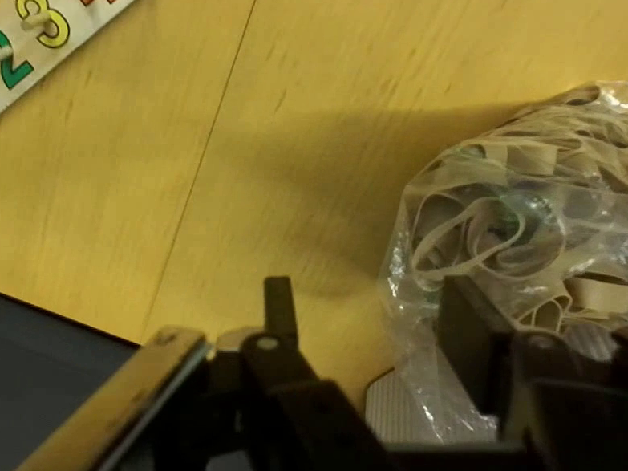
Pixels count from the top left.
1. Need the farther of the plastic bag seen at (535, 229) and pixel (524, 84) from the camera.
In terms of distance to the camera, between the plastic bag seen at (535, 229) and pixel (524, 84) the larger belongs to pixel (524, 84).
2. From this vantage point, how far off is pixel (45, 290)? No need to be exact.
The image puts pixel (45, 290) at a depth of 52 cm.
3. Give the depth of pixel (390, 156) relative to the camera. No need to be exact.
From the viewpoint of this photo, pixel (390, 156) is 43 cm away.
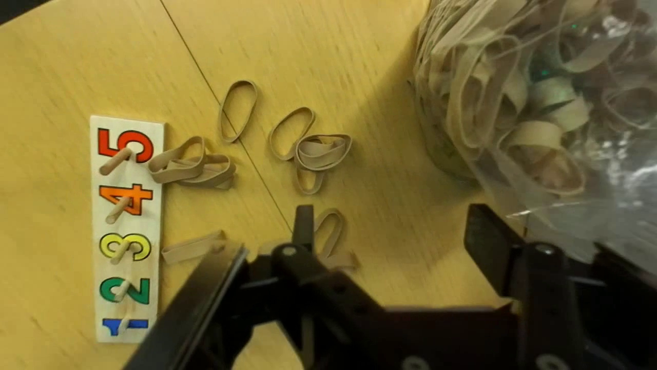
4. Need the farther of pixel (516, 38) and pixel (257, 179) from the camera.
In terms of distance to the camera, between pixel (516, 38) and pixel (257, 179) the larger belongs to pixel (257, 179).
5. From this vantage point, how far off is pixel (339, 139)? No need to be exact.
The image puts pixel (339, 139) at a depth of 34 cm.
6. Give the depth of pixel (464, 187) relative to the camera. No need to be exact.
From the viewpoint of this photo, pixel (464, 187) is 38 cm away.
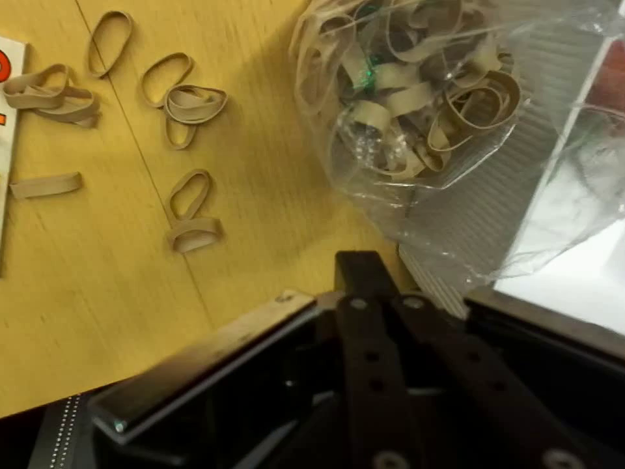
7. Need the farther of the wooden table seen at (117, 294) and pixel (242, 70) from the camera.
In terms of distance to the camera, between the wooden table seen at (117, 294) and pixel (242, 70) the larger belongs to the wooden table seen at (117, 294).
8. From this vantage point, how far off is pixel (232, 131)? No need to be exact.
The image puts pixel (232, 131) at a depth of 41 cm.
9. Give the depth of pixel (124, 363) relative to the camera. No need to be exact.
From the viewpoint of this photo, pixel (124, 363) is 51 cm away.
